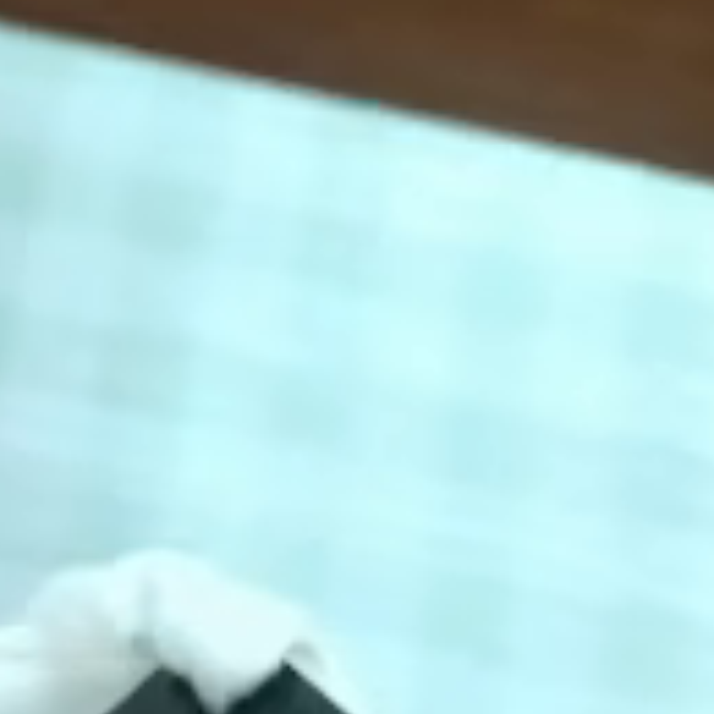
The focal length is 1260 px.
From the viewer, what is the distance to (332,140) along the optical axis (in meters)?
0.629

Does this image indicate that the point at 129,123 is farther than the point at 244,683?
Yes

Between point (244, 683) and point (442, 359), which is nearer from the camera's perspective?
point (244, 683)

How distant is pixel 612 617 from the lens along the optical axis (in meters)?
0.576

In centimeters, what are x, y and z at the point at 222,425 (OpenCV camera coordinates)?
(-6.1, 3.1, 56.6)

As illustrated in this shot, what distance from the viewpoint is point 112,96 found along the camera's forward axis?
615 mm

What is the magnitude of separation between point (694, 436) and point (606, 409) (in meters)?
0.044

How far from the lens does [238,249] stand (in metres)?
0.601

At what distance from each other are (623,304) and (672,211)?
2.37 inches

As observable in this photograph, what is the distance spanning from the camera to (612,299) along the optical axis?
2.067 ft

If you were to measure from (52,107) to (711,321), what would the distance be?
0.336 m

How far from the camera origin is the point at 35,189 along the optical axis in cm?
59.1

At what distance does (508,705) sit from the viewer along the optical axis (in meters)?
0.550

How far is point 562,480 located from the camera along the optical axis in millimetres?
591

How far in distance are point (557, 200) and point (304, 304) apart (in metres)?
0.142

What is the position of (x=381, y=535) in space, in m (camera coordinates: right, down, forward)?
(0.011, 0.080, 0.563)

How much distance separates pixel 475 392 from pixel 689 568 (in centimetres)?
12.6

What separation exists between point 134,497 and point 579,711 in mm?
216

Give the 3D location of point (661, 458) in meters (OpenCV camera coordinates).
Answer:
(0.141, 0.048, 0.607)

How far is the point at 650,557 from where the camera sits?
0.591 metres
